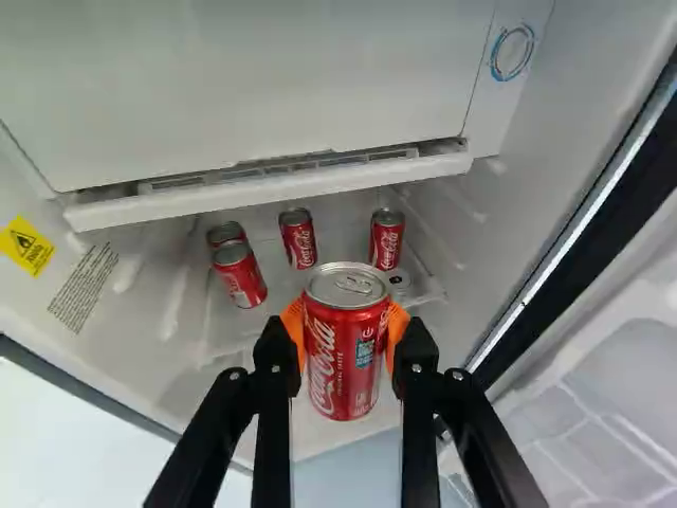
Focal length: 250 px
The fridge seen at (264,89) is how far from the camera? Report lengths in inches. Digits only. 6.6
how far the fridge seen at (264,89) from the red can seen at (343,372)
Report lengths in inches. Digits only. 7.7
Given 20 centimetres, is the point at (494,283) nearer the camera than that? Nope
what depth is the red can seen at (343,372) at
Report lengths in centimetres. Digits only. 16.7
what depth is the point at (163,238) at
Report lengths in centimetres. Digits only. 32.5
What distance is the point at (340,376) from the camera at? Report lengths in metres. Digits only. 0.170
